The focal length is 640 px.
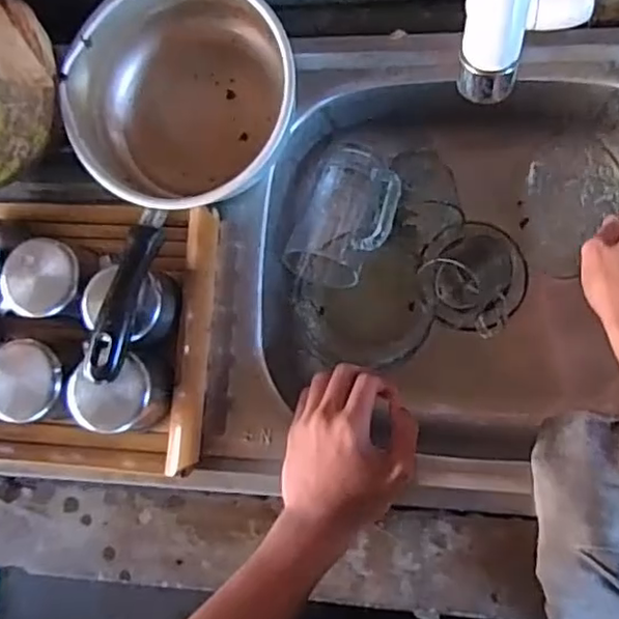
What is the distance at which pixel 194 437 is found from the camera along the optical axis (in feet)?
1.761

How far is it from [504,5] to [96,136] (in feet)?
1.436

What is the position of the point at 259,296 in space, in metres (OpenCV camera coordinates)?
(-0.043, -0.014, 0.579)

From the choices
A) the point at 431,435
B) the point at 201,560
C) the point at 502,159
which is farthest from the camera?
the point at 431,435

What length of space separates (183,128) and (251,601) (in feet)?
1.287

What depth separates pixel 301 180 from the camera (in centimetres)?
63.9

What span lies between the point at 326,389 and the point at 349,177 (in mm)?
217

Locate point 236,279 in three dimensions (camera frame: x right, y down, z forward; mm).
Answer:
(-64, -29, 588)

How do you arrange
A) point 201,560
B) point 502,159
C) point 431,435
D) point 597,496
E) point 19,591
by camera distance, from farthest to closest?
point 19,591, point 431,435, point 502,159, point 201,560, point 597,496

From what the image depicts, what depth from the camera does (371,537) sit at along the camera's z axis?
545 mm

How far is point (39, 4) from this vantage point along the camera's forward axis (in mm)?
620

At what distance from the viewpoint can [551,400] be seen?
0.841m

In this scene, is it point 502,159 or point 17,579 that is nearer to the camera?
point 502,159

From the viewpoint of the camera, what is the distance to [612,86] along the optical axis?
0.524 metres

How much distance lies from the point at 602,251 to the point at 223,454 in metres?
0.358

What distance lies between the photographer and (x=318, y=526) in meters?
0.486

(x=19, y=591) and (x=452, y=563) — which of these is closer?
(x=452, y=563)

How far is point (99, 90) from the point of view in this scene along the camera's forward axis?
560 mm

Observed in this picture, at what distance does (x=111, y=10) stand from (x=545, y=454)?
0.509 m

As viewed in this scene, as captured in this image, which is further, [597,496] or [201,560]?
[201,560]

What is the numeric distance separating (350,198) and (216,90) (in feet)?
0.526

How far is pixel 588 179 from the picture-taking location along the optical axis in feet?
1.881

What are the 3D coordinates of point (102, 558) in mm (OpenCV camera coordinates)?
(-178, 213, 587)
